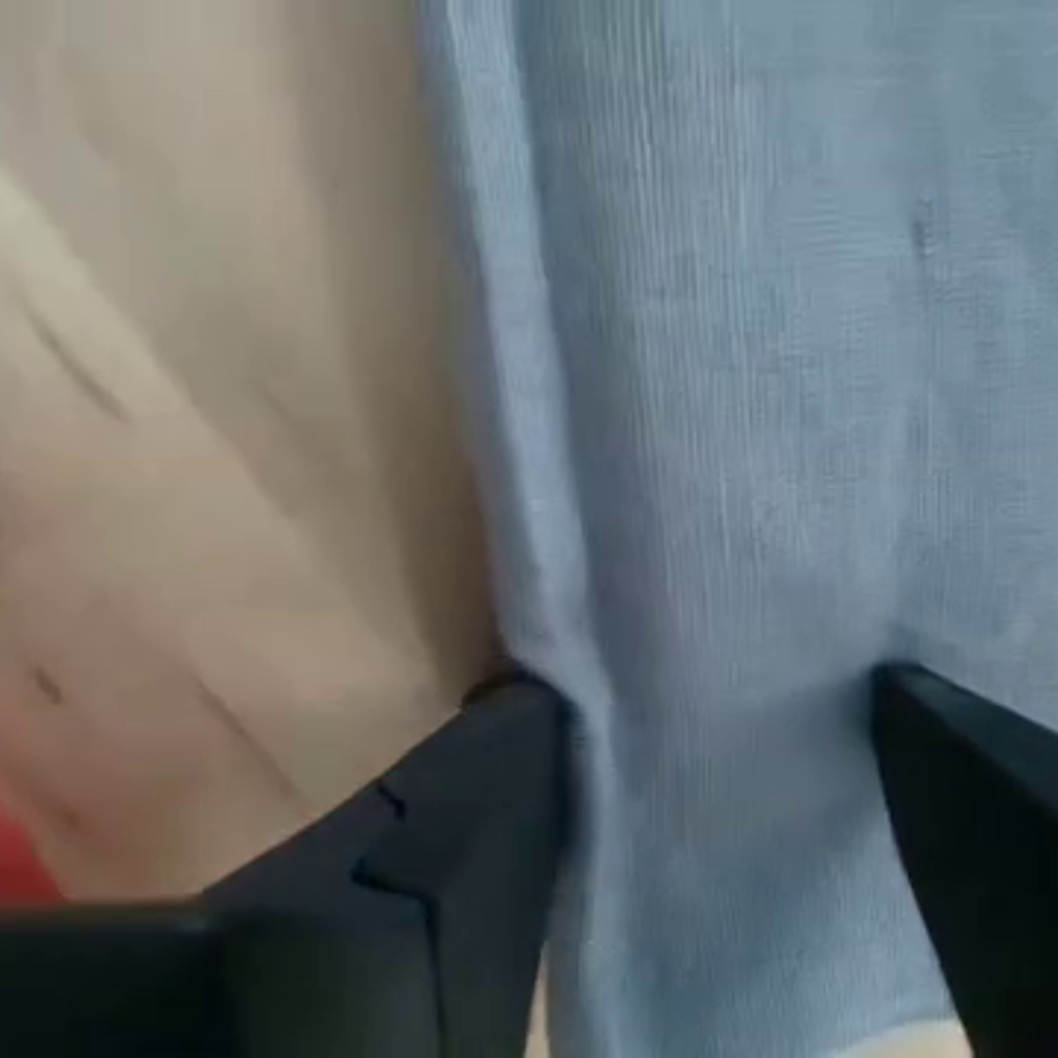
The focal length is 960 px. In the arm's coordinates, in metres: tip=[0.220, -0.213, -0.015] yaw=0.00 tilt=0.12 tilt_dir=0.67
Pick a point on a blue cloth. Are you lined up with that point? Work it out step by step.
Blue cloth: at (1015, 371)
Going straight down, the gripper lands at: (737, 693)
Gap right in the picture: about 0.030 m
Gap up in the picture: about 0.036 m
Picture right, in the arm's axes = (cos(yaw), sin(yaw)) = (cos(0.00), sin(0.00)) = (1.000, 0.000)
Picture up, in the arm's axes = (-sin(yaw), cos(yaw)) = (0.000, 1.000)
Move = gap right * picture right + gap up * picture up = 0.030 * (1.000, 0.000) + 0.036 * (0.000, 1.000) = (0.030, 0.036) m
Goal = tip + move = (0.220, -0.213) + (0.030, 0.036) = (0.250, -0.177) m
Distance to move = sqrt(0.030^2 + 0.036^2) = 0.047 m
Lined up (within 0.02 m)? 0.047 >= 0.02, so no
